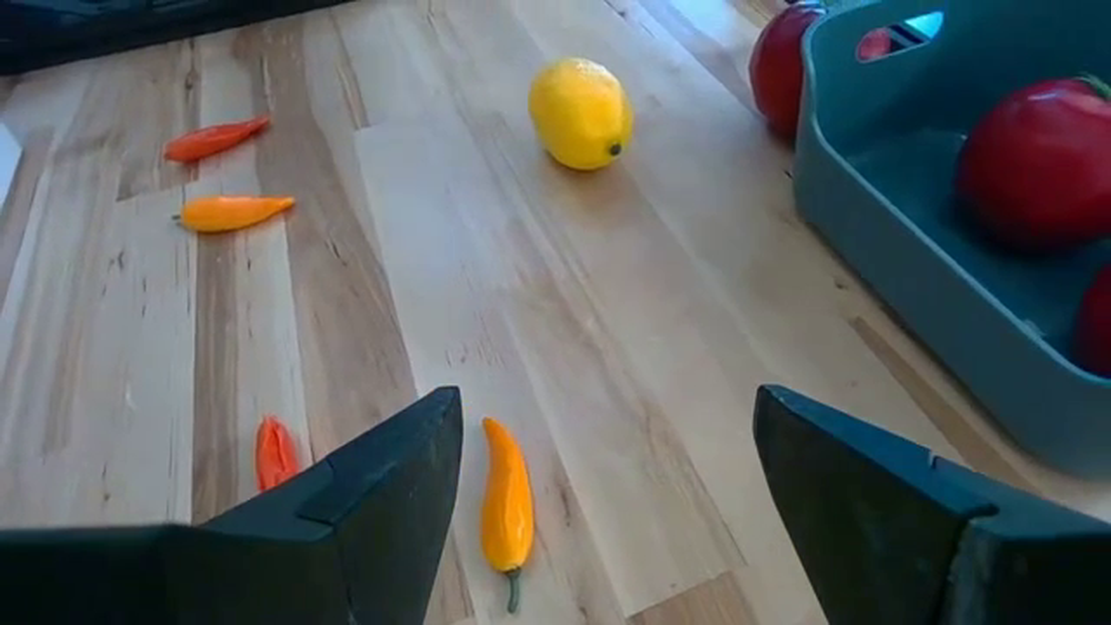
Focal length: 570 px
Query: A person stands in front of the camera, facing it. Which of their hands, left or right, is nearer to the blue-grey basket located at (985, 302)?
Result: left
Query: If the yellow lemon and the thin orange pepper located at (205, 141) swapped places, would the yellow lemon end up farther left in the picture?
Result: yes
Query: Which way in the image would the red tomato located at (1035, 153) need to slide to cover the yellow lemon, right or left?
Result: left
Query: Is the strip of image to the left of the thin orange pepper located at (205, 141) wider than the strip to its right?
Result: no
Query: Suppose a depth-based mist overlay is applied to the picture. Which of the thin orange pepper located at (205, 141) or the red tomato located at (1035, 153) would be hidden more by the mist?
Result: the thin orange pepper
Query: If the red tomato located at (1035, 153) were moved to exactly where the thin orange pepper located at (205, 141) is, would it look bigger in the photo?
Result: no
